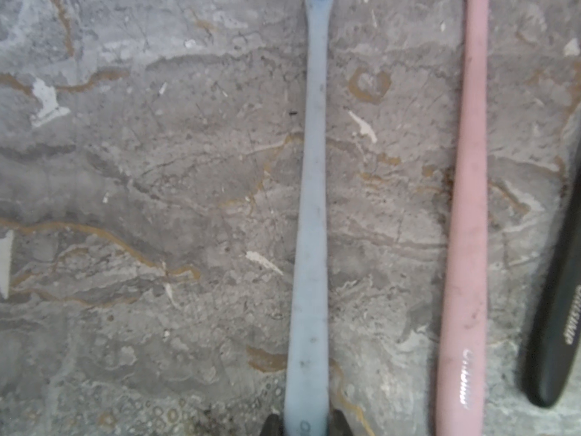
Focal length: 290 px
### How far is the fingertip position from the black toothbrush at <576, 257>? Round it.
10cm

